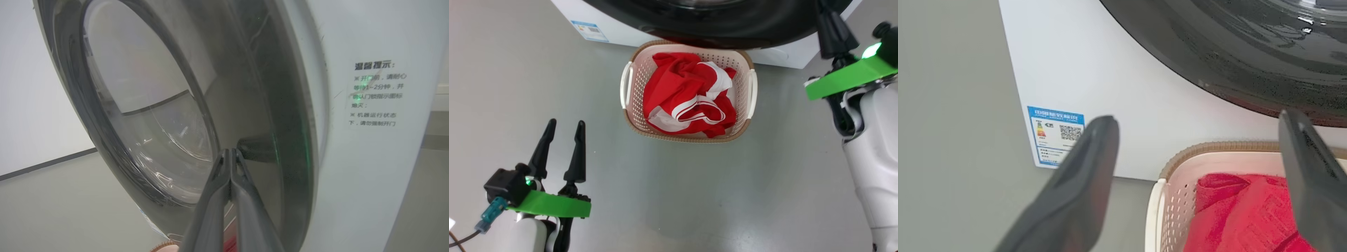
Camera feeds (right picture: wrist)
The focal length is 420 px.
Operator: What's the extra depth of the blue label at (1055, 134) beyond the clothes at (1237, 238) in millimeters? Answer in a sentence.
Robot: From the viewpoint, the blue label at (1055, 134) is farther than the clothes at (1237, 238) by approximately 155 millimeters.
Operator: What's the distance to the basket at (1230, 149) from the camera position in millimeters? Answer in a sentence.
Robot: The depth at the basket at (1230, 149) is 446 millimeters.
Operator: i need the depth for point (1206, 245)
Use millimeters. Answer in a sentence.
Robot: Point (1206, 245) sits 390 millimeters from the camera.
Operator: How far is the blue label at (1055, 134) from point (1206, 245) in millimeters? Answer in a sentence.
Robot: The blue label at (1055, 134) and point (1206, 245) are 221 millimeters apart.
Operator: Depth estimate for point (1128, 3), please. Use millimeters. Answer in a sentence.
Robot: Point (1128, 3) is at a depth of 331 millimeters.
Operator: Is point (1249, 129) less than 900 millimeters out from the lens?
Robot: yep
